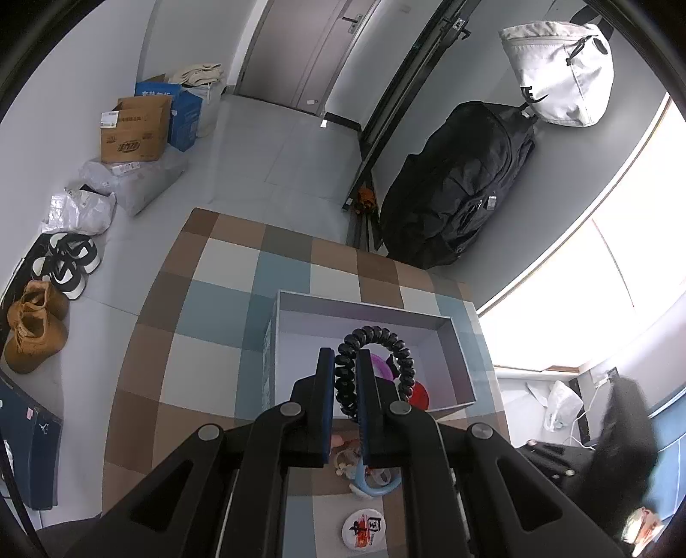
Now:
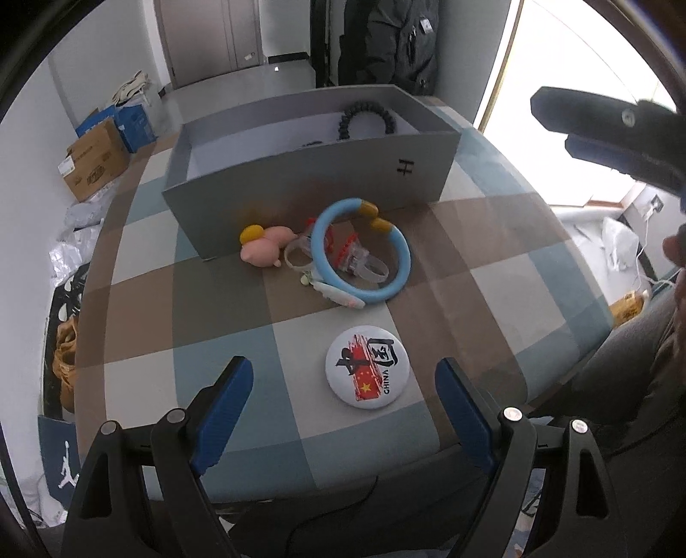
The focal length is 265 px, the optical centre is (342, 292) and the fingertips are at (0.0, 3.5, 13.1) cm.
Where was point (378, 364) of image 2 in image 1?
[370, 531]
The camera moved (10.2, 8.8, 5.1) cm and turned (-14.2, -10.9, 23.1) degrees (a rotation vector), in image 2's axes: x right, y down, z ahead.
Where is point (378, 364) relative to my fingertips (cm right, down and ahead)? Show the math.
Match in image 1: (370, 531)
Lens distortion: too large to triangulate
Estimated depth ≈ 12.4 cm
Right of the camera ≈ 1.8 cm
Down from the camera ≈ 3.5 cm
Offset = (right, down, depth) - fingertips = (1.8, 3.5, 12.4) - (0.0, 3.5, 13.1) = (1.8, 0.0, -0.7) cm
Between the fingers? yes
